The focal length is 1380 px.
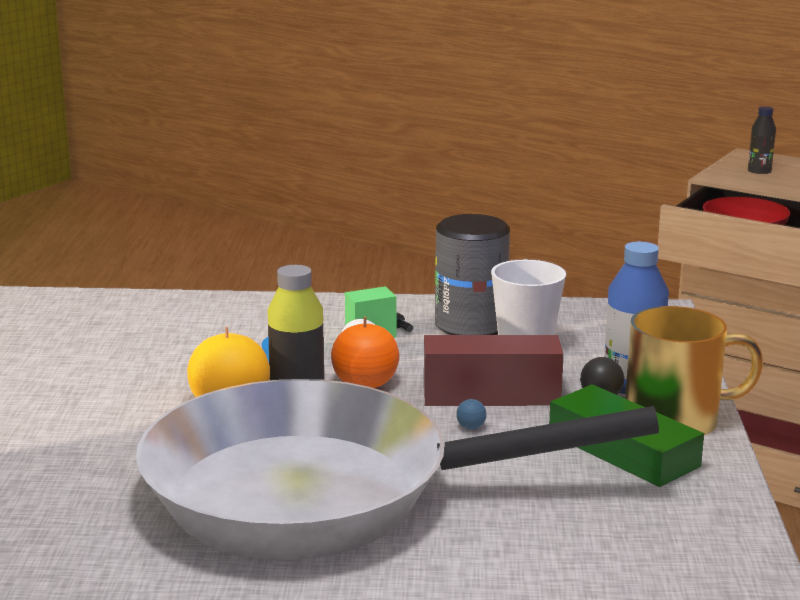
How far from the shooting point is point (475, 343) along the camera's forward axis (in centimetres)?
125.2

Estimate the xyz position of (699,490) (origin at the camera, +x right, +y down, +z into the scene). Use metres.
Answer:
(0.240, 0.153, 1.107)

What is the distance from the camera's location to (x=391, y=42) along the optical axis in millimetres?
4024

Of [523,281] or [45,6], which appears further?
[45,6]

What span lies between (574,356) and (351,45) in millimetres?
2886

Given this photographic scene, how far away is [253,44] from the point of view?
4299mm

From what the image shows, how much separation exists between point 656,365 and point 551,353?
0.10m

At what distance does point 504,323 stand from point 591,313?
0.16 m

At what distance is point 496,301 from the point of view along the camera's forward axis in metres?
1.33

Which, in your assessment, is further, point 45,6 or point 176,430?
point 45,6

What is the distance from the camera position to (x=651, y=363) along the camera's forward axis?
117.4cm

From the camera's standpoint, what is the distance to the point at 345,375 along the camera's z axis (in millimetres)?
1259

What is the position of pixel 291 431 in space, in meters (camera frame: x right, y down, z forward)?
(-0.093, 0.113, 1.184)

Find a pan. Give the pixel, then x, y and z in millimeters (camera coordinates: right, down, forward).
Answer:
(322, 462), at (-64, 134, 1140)

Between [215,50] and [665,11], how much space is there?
59.87 inches

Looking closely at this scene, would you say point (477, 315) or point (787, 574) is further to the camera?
point (477, 315)

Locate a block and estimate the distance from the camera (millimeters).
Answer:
[372, 307], 1369 millimeters

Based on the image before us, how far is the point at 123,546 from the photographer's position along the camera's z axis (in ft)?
3.37

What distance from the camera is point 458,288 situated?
1.37 m
